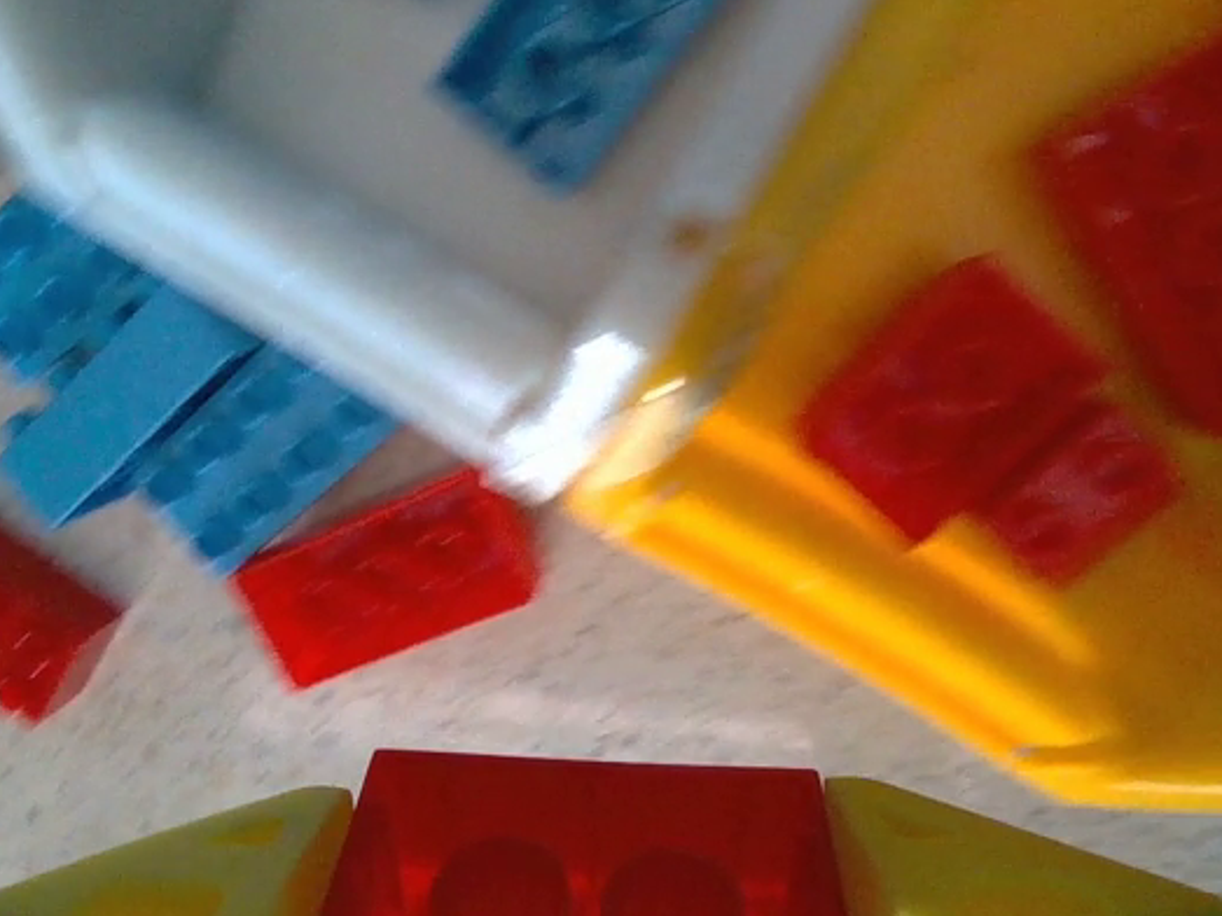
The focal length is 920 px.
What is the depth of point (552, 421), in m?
0.153
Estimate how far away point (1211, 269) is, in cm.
15.7
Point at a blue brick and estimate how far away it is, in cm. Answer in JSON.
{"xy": [279, 433], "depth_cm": 19.5}
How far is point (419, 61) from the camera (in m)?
0.189
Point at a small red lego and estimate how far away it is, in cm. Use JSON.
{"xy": [5, 620], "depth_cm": 22.2}
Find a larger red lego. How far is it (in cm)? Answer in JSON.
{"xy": [519, 900], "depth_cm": 7.8}
